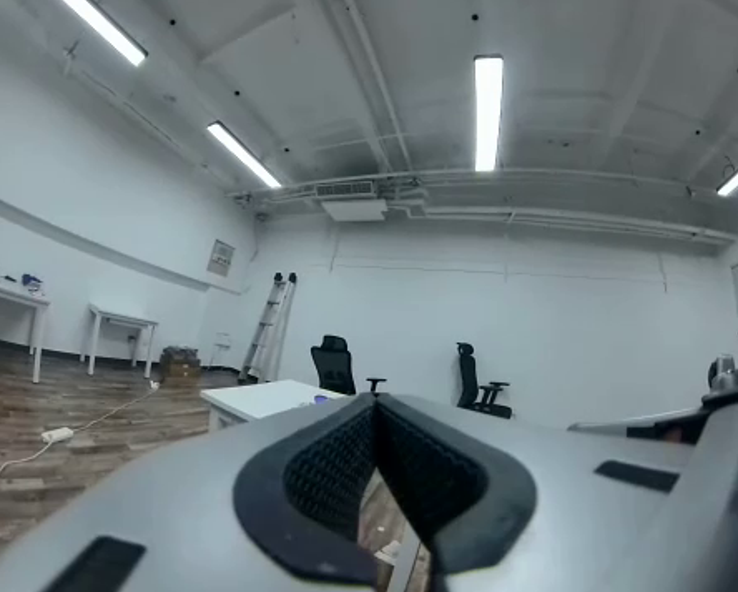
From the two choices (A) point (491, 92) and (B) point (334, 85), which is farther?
(B) point (334, 85)

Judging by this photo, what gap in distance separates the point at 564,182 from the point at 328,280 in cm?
362.4

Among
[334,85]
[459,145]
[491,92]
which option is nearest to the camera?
[491,92]

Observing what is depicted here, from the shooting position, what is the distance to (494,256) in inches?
120.26

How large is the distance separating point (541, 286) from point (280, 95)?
12.444 ft

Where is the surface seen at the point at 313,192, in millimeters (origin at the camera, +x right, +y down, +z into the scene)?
(-834, -1541, 3493)

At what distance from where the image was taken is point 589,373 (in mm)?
2405

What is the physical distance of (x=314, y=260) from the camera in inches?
153.47

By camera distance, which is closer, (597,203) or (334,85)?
(334,85)

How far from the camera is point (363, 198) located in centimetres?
307.1

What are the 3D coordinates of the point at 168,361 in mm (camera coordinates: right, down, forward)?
(-2732, 944, 2889)

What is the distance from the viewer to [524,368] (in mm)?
2682

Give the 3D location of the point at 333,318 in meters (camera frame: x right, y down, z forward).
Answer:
(-0.512, 0.325, 3.580)

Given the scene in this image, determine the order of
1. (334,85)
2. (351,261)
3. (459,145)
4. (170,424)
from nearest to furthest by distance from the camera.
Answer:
(170,424)
(334,85)
(459,145)
(351,261)

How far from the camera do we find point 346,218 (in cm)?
360.7

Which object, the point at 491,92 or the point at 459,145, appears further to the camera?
the point at 459,145

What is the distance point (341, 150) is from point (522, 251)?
2.73 metres

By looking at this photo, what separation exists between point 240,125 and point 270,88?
1.985 ft

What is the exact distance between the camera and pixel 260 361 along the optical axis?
11.796 ft

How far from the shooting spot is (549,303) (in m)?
2.72

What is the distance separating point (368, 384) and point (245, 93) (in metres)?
3.80

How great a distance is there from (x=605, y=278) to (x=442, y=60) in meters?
3.19

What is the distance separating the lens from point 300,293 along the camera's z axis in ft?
12.61
